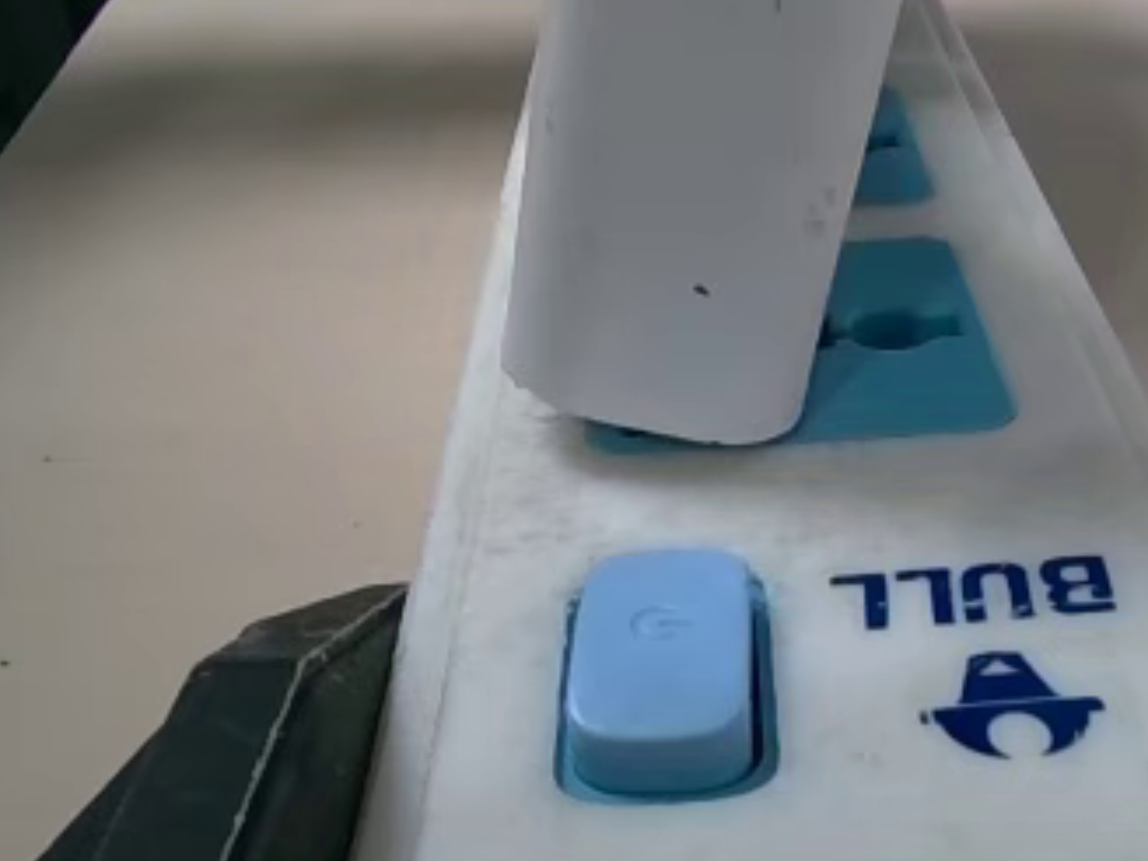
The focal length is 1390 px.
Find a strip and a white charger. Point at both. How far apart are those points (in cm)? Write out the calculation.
Strip: at (831, 715), depth ≈ 7.6 cm
White charger: at (708, 82), depth ≈ 8.1 cm
Gap across the image ≈ 3.7 cm
Depth gap = 8.1 - 7.6 = 0.5 cm
Total distance = sqrt(gap across the image^2 + depth gap^2) = sqrt(3.7^2 + 0.5^2) = 3.7 cm
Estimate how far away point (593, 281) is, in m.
0.088
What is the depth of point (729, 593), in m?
0.079
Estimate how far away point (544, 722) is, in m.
0.077
